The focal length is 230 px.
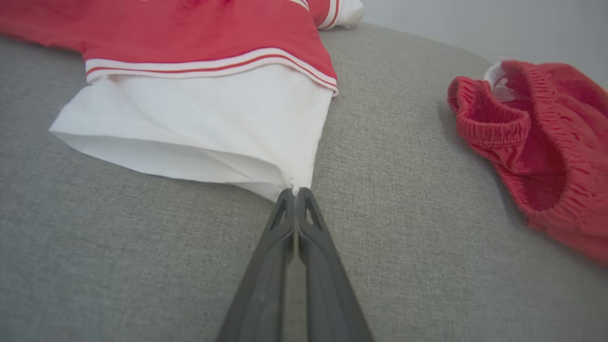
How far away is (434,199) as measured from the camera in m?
0.139

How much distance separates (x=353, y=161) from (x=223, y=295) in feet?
0.332

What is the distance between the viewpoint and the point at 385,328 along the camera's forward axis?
0.324 ft

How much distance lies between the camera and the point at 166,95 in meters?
0.144

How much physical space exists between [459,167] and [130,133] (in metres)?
0.205

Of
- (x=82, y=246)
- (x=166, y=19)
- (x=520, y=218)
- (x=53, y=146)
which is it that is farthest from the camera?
(x=166, y=19)

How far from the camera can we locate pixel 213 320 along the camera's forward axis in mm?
92

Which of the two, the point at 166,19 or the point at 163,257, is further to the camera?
the point at 166,19

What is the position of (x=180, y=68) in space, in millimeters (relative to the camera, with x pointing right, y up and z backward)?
(-85, 81, -154)

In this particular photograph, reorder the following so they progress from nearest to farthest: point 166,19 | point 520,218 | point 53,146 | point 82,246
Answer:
point 82,246
point 53,146
point 520,218
point 166,19

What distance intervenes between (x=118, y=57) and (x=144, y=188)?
10.3 centimetres

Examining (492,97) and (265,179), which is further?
(492,97)

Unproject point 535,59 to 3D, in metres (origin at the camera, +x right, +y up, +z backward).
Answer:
(0.515, 0.290, -0.491)

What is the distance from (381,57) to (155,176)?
23.0 centimetres

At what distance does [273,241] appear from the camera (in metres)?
0.076

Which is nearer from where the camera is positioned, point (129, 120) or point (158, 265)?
point (158, 265)

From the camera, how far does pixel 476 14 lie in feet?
1.482

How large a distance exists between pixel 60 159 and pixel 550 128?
282 mm

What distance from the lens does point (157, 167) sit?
0.414 ft

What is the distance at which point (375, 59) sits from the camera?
8.92 inches

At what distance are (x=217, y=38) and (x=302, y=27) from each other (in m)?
0.069

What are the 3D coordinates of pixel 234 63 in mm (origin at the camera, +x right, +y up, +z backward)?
(-50, 88, -161)

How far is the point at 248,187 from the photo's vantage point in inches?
5.05
